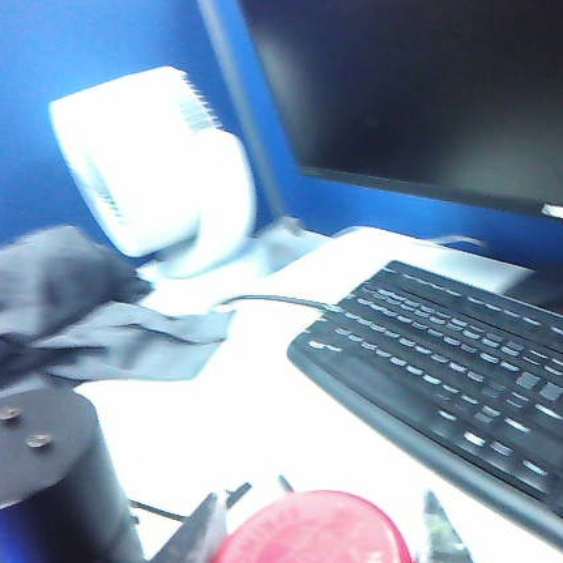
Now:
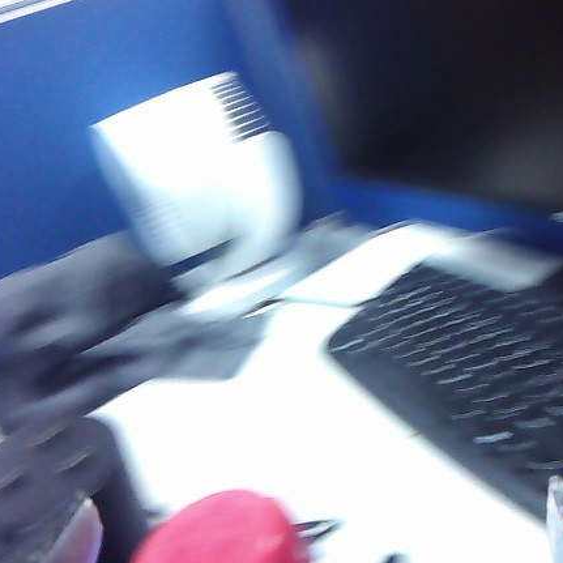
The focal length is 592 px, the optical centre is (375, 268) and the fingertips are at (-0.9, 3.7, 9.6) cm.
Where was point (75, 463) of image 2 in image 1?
[48, 440]
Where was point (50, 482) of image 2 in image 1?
[17, 461]
